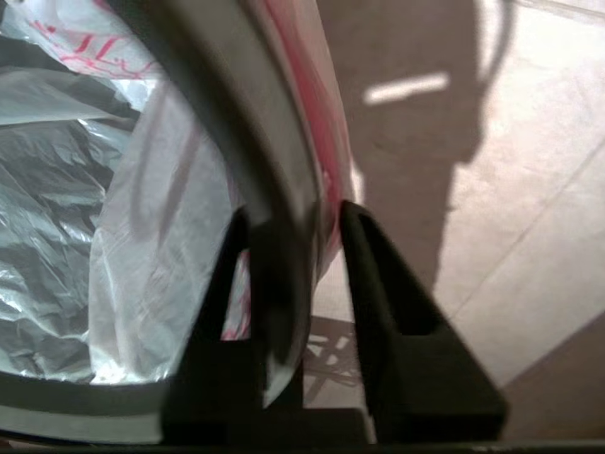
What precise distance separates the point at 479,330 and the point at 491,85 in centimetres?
36.7

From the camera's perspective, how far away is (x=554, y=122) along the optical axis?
1.213 ft

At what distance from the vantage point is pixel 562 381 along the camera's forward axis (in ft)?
2.176

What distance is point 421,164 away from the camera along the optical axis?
0.405 meters

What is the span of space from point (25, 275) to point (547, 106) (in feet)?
1.320

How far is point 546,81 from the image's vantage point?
0.345 m

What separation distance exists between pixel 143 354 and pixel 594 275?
52.2 centimetres

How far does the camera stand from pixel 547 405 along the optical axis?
2.364 feet

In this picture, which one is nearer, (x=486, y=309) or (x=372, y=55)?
(x=372, y=55)

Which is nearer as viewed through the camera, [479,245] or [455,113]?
[455,113]

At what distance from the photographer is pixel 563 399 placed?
2.307ft

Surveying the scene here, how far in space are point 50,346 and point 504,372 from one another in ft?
2.181

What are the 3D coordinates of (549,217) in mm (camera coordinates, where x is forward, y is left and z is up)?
(442, -257, 10)

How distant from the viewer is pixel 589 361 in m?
0.619

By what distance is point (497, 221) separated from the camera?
1.470 feet

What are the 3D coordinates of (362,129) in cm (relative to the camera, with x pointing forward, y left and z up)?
(38.2, -5.4, 9.0)

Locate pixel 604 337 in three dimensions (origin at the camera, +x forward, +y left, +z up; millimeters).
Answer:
(577, -407, -149)

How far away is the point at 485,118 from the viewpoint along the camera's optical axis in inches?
14.55

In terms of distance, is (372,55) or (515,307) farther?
(515,307)

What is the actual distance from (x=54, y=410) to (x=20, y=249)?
0.250 ft

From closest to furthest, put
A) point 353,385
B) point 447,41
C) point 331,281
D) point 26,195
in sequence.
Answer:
1. point 26,195
2. point 447,41
3. point 331,281
4. point 353,385

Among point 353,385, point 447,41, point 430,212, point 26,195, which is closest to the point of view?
point 26,195

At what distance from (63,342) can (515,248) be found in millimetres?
458
